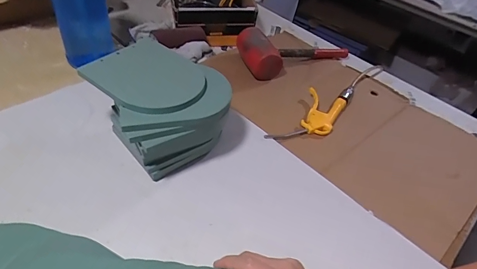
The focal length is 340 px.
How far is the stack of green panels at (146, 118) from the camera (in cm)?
57.3
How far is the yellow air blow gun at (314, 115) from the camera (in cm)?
72.5
